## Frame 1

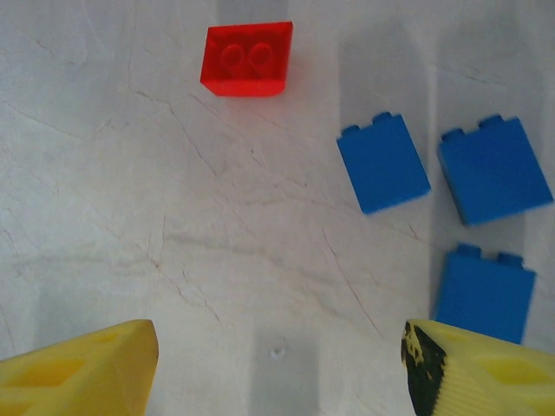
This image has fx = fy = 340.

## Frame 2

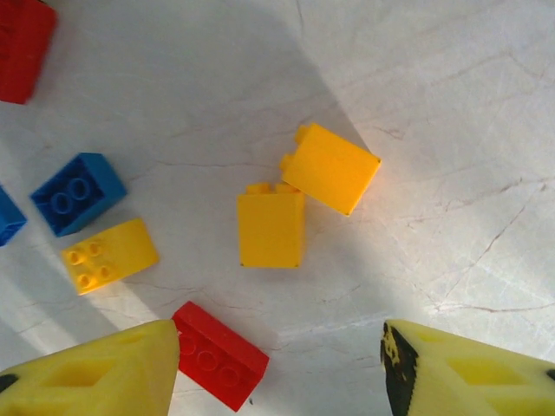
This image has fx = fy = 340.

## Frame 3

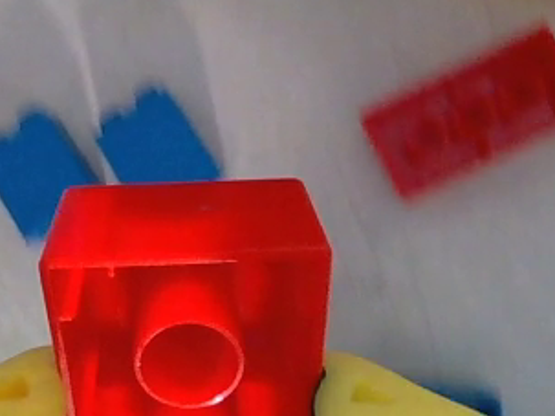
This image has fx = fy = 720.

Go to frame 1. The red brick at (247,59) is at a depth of 7 inches.
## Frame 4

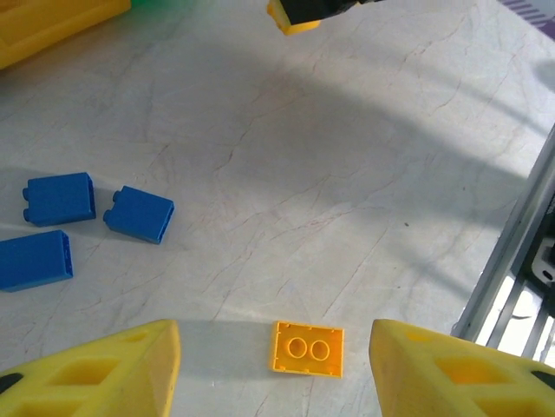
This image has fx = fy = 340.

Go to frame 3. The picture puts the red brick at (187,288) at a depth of 3 inches.
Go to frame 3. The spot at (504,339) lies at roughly 10 inches from the camera.
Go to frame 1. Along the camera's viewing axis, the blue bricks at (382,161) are 6 inches out.
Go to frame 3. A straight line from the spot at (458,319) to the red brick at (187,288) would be 7 inches long.
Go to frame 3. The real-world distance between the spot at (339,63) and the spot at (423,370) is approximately 4 inches.
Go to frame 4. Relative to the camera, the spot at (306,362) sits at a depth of 9 inches.
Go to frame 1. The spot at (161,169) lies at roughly 8 inches from the camera.
